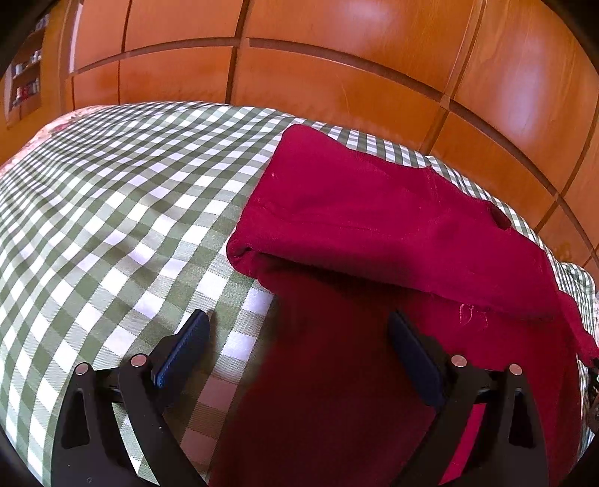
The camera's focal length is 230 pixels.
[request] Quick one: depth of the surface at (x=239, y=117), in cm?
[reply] 28.2
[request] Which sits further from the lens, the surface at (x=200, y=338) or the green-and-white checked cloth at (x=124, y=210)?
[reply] green-and-white checked cloth at (x=124, y=210)
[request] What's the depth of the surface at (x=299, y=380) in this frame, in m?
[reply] 0.088
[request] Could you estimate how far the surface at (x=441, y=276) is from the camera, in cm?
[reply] 12.7
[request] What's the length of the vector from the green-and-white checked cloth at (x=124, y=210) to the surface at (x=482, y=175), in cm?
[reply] 54.0
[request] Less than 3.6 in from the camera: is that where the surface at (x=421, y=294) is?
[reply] no
